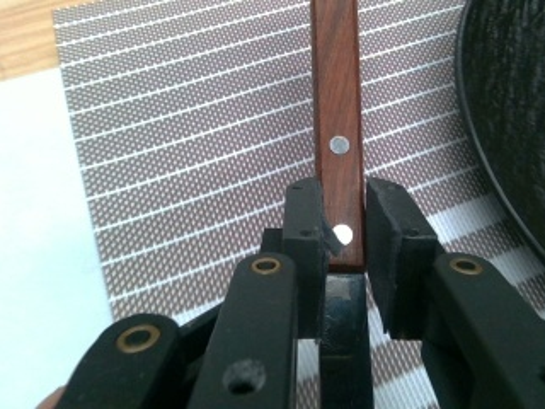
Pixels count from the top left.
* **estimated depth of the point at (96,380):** 2.1 inches
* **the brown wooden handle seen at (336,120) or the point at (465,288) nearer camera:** The point at (465,288)
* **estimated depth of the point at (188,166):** 5.7 inches
